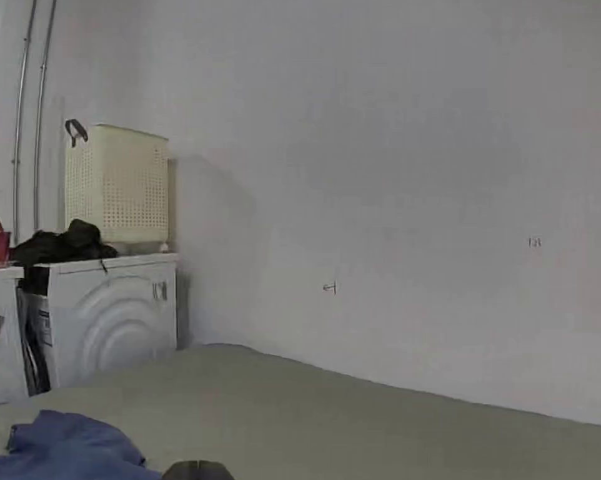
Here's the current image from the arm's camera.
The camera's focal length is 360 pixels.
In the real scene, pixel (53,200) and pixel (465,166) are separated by 75 inches, point to point.
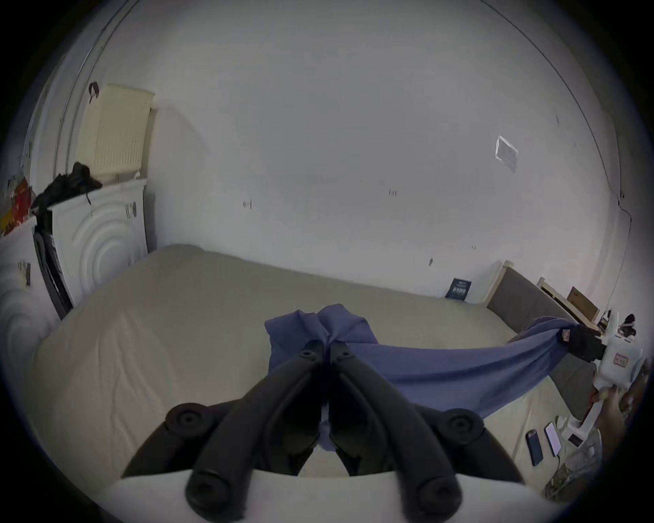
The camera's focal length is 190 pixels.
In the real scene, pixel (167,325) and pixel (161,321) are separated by 1 inch, point to point.
